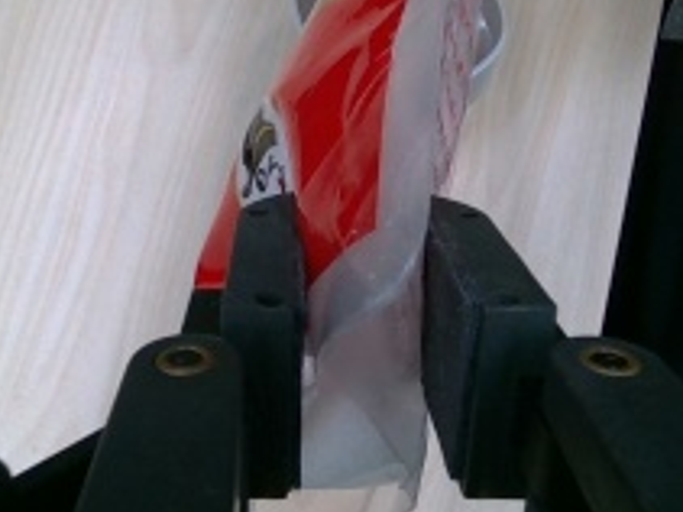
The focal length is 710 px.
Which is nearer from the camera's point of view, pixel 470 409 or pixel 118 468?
pixel 118 468

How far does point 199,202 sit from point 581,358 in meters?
0.300

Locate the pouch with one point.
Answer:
(360, 111)

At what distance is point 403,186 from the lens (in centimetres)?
10.2

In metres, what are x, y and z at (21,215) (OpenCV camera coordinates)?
(-0.167, -0.021, 0.358)

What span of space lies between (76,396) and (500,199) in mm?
233

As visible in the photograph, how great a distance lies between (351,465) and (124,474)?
0.205 feet

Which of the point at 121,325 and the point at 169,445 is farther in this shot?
the point at 121,325

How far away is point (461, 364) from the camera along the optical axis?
87mm

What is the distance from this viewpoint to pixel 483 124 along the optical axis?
368 mm

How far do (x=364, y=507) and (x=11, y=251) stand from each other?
0.965 feet

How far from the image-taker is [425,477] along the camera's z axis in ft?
1.091

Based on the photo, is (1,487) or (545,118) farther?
(545,118)

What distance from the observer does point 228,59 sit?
0.375m

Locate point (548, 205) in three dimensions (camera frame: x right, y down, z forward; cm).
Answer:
(10.4, -2.5, 36.0)

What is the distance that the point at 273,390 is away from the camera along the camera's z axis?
86 millimetres

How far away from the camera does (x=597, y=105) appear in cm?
37.1

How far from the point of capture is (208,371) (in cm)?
7.6
